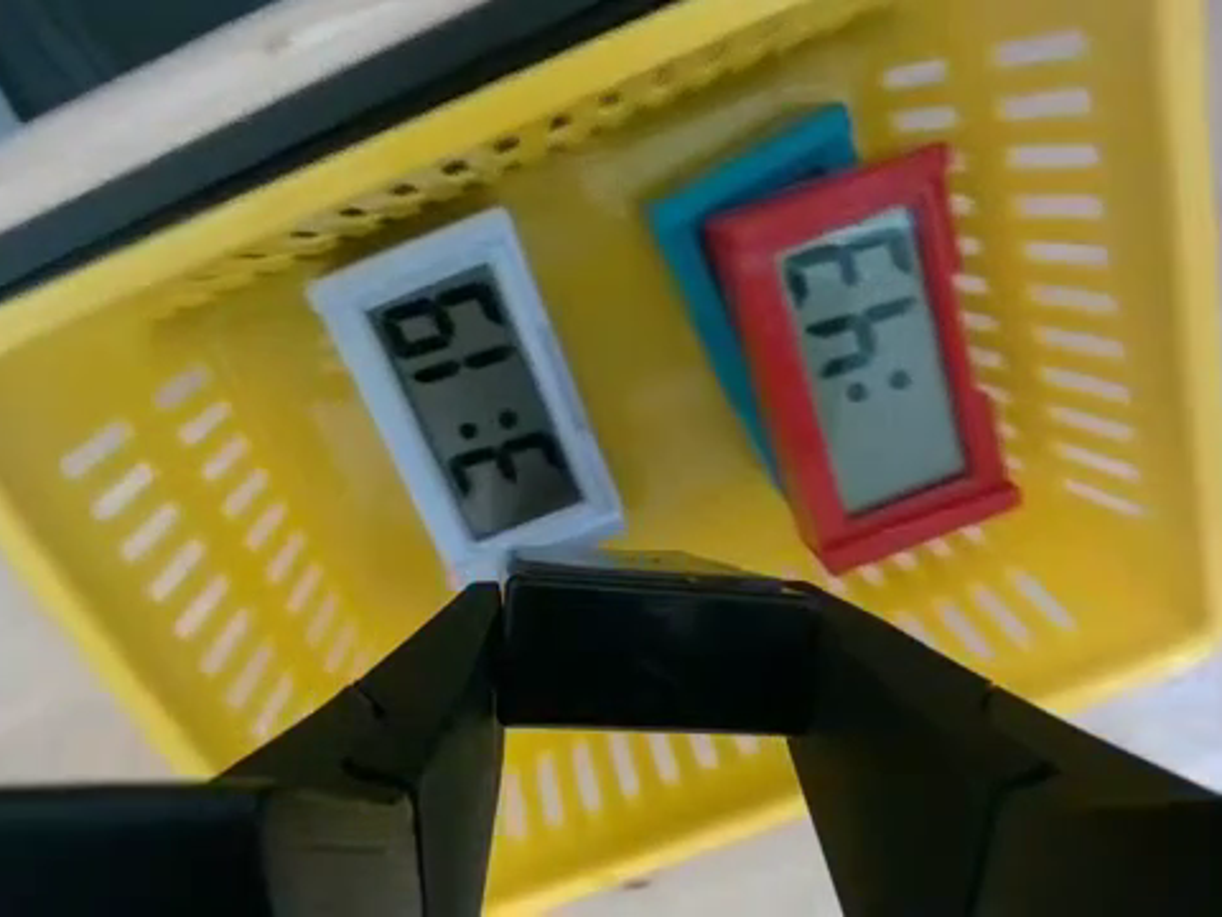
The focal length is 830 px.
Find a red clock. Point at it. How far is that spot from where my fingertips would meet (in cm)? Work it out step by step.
Where the fingertips would meet: at (641, 611), depth ≈ 11.0 cm
Red clock: at (831, 255), depth ≈ 12.6 cm
Ahead = object depth − fingertip depth = 12.6 − 11.0 = 1.6 cm
Right of the fingertips ≈ 3.1 cm
Down from the fingertips ≈ -5.2 cm
Distance = √(ahead² + right² + down²) = √(1.6² + 3.1² + (-5.2)²) = 6.3 cm
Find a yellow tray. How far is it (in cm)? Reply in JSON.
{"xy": [141, 429], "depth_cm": 12.7}
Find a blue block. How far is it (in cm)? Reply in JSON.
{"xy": [803, 154], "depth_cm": 13.1}
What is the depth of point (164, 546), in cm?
12.4
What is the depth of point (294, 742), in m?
0.065
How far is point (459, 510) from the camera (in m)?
0.141
